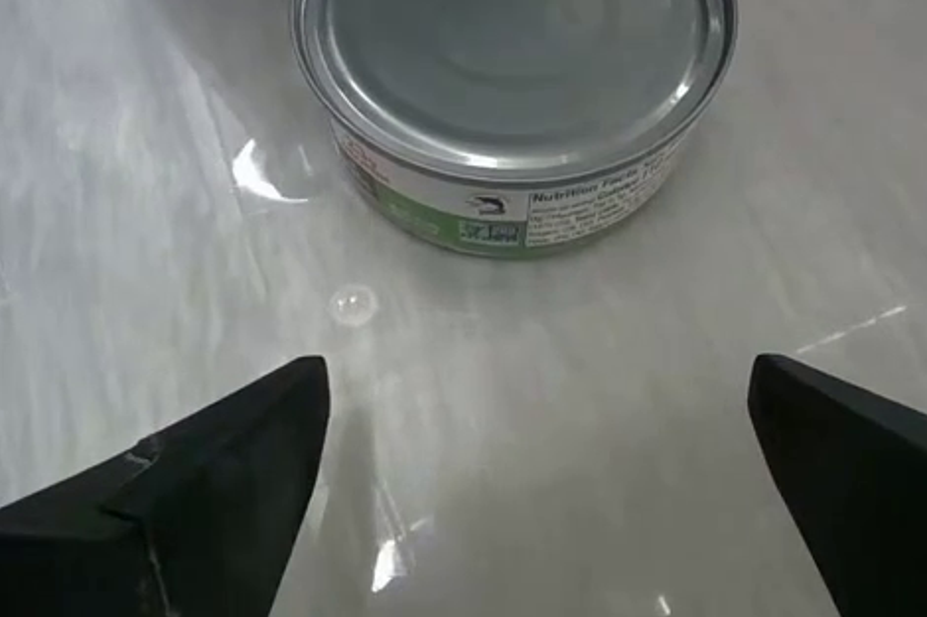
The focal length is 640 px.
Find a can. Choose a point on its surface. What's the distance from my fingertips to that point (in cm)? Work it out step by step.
Where the fingertips would meet: pixel (557, 395), depth ≈ 10.9 cm
Can: pixel (507, 87), depth ≈ 12.4 cm
Ahead = object depth - fingertip depth = 12.4 - 10.9 = 1.5 cm
Right of the fingertips ≈ -0.8 cm
Down from the fingertips ≈ -5.7 cm
Distance = √(ahead² + right² + down²) = √(1.5² + (-0.8)² + (-5.7)²) = 5.9 cm
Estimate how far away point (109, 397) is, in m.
0.134
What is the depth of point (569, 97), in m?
0.123
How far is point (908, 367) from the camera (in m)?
0.137
